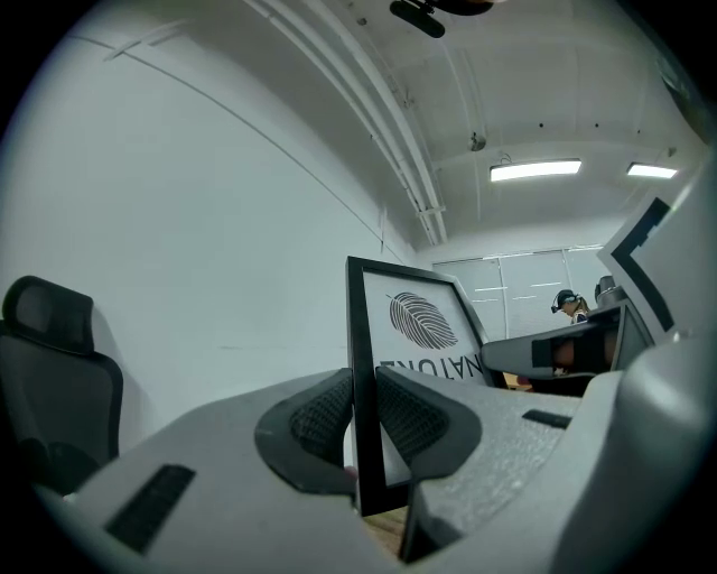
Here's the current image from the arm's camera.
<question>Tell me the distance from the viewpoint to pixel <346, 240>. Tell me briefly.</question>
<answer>The estimated depth of pixel <346, 240> from the camera is 133 cm.</answer>
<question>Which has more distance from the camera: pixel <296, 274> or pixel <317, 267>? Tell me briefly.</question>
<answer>Of pixel <317, 267> and pixel <296, 274>, the one with the larger depth is pixel <317, 267>.</answer>
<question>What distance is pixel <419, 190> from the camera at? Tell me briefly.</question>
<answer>From where the picture was taken, pixel <419, 190> is about 183 cm away.</answer>
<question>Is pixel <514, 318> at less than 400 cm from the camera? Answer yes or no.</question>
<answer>yes</answer>
